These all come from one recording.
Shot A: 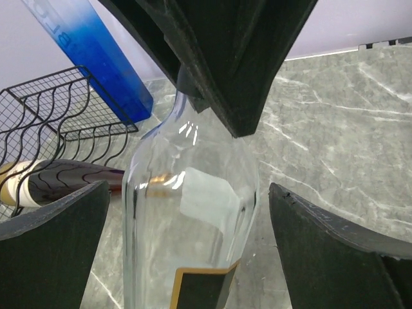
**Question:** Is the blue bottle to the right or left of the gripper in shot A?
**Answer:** Left

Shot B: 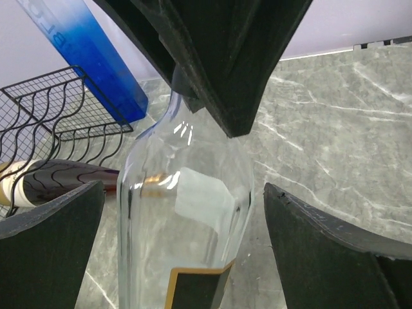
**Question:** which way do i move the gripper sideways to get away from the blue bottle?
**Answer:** Right

